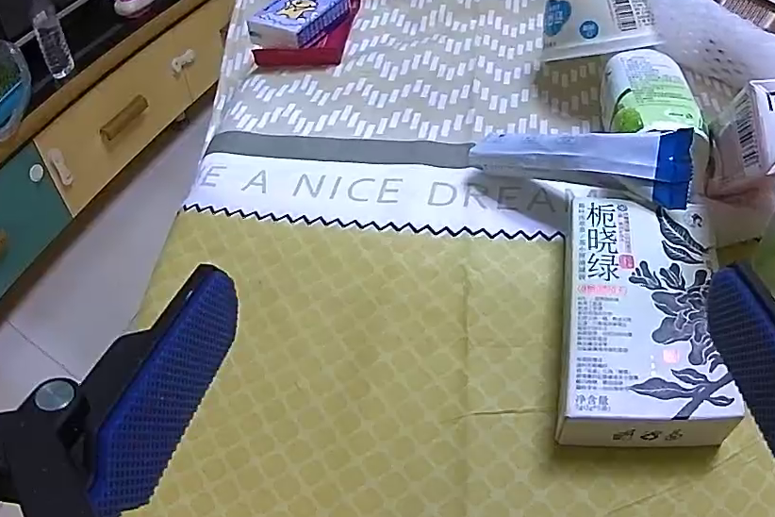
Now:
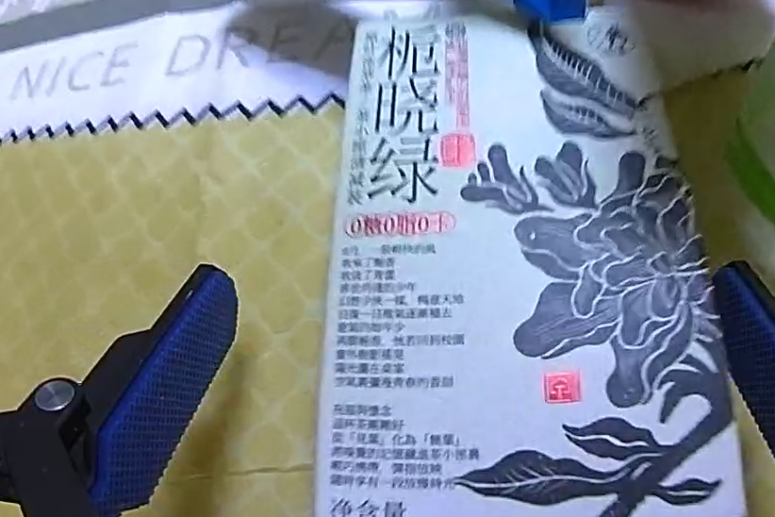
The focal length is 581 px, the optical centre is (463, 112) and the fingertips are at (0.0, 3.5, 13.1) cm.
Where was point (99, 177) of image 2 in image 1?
[389, 258]
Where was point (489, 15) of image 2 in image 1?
[636, 201]
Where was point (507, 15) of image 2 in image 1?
[646, 202]
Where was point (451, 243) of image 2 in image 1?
[625, 298]
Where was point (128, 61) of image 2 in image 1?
[397, 190]
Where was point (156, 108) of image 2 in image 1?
[427, 223]
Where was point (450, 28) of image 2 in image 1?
[619, 206]
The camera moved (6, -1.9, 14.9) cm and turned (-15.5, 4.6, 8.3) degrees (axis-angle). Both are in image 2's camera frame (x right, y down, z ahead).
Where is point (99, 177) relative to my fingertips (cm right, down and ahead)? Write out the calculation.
In image 1: (389, 258)
Lens distortion: too large to triangulate
Depth ≈ 16.3 cm
Right of the camera ≈ -12.0 cm
Down from the camera ≈ 2.1 cm
From the fingertips = (right, down, depth) - fingertips = (-12.0, 2.1, 16.3) - (0.0, 3.5, 13.1) = (-12.0, -1.4, 3.2) cm
Would closing now pinch that exact spot? no
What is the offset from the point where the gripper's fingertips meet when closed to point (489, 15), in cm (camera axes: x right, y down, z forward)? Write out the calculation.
In image 1: (636, 201)
Lens distortion: too large to triangulate
Depth ≈ 14.0 cm
Right of the camera = (x - centre x) · depth / focal length = (489 - 463) · 14.0 / 581 = 0.6 cm
Down from the camera = (y - centre y) · depth / focal length = (15 - 112) · 14.0 / 581 = -2.3 cm
From the fingertips = (right, down, depth) - fingertips = (0.6, -2.3, 14.0) - (0.0, 3.5, 13.1) = (0.6, -5.8, 0.9) cm
Would closing now pinch that exact spot? no
